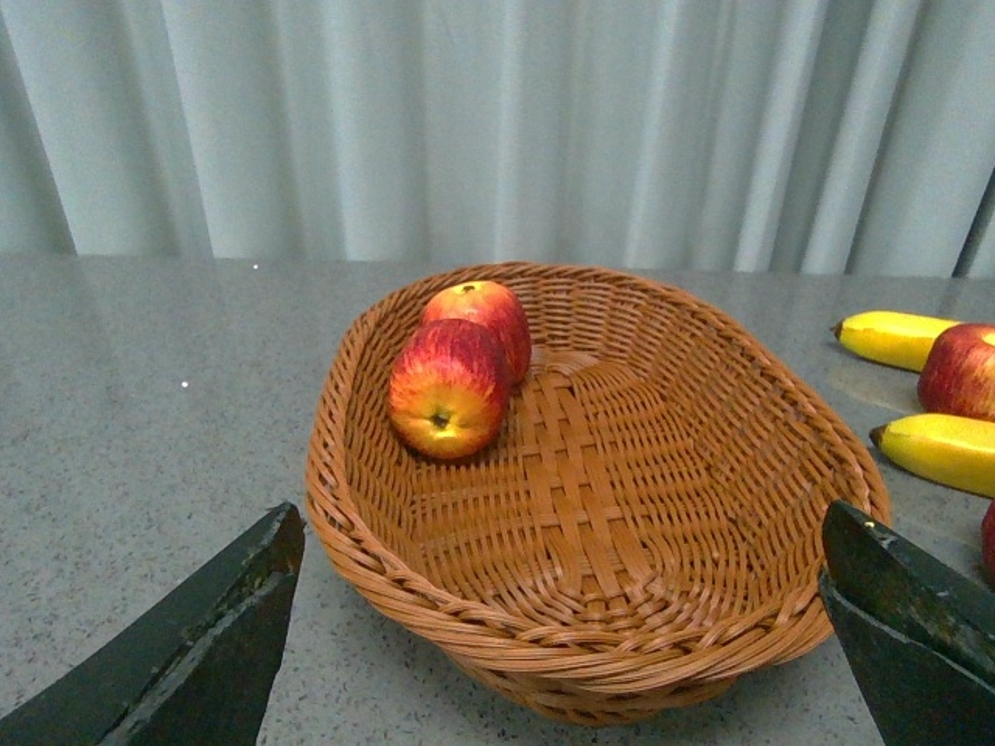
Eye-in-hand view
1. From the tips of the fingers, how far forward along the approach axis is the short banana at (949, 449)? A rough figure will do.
0.20 metres
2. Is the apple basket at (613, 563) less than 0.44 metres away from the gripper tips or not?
yes
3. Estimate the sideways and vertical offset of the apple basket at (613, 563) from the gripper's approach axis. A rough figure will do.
0.04 metres to the right / 0.14 metres down
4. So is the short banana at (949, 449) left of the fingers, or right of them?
right
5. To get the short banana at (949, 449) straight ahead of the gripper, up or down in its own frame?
down
